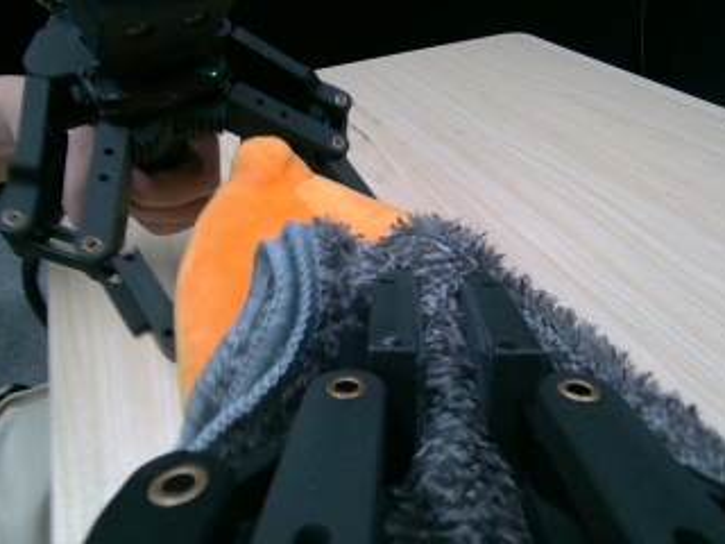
Of point column 456, row 173 and point column 590, row 411, the one nearer the lens is point column 590, row 411.
The depth gap between point column 583, row 130 and the farther point column 422, row 57 is 16.9 cm.
The distance from the camera to point column 103, row 447 is 22.9 cm.
Taking depth into account, point column 218, row 443 and point column 590, row 411 are 5.6 cm apart.
Relative to the camera, point column 218, row 443 sits at a depth of 8.0 cm.
In this image, the depth of point column 438, row 513 is roughly 6.8 cm.
Measured in 3D, the distance from point column 583, row 130 to point column 103, row 447 is 44.4 cm.
